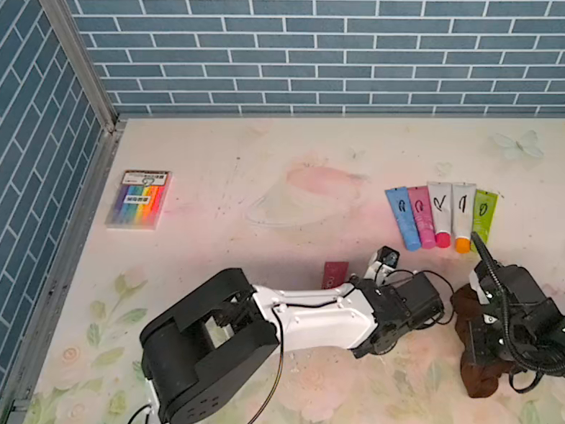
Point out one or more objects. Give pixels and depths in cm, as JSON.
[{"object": "white orange-capped toothpaste tube", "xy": [463, 194], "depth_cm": 107.4}, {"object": "blue toothpaste tube", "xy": [399, 199], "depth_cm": 107.2}, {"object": "rainbow highlighter pen pack", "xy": [138, 202], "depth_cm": 106.6}, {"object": "white pink-capped toothpaste tube", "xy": [440, 193], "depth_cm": 108.3}, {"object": "magenta toothpaste tube", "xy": [419, 195], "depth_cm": 108.7}]
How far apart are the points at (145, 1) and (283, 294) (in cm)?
73.9
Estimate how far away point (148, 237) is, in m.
1.029
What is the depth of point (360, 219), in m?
1.055
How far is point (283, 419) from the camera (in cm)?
81.8
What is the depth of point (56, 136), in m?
1.055
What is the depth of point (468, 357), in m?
0.764
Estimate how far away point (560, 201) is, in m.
1.090
